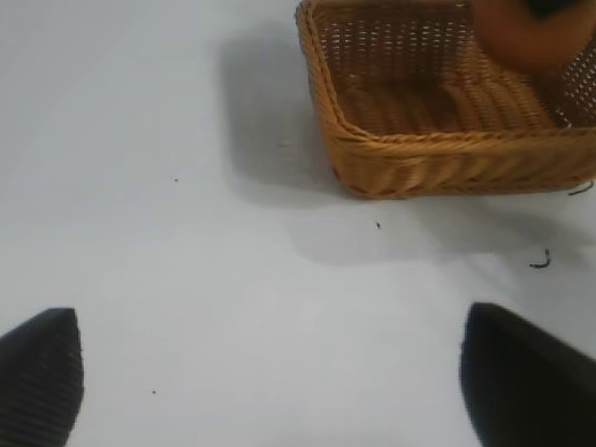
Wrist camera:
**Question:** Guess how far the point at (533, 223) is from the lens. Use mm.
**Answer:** 479 millimetres

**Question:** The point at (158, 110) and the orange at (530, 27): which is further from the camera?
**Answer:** the point at (158, 110)

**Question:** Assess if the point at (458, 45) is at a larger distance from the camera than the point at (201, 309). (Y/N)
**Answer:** Y

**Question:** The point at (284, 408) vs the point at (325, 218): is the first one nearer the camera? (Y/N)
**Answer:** Y

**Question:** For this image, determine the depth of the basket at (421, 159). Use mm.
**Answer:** 411 millimetres

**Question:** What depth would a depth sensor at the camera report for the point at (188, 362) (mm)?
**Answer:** 375 millimetres

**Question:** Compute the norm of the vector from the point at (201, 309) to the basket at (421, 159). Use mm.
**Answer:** 182 millimetres

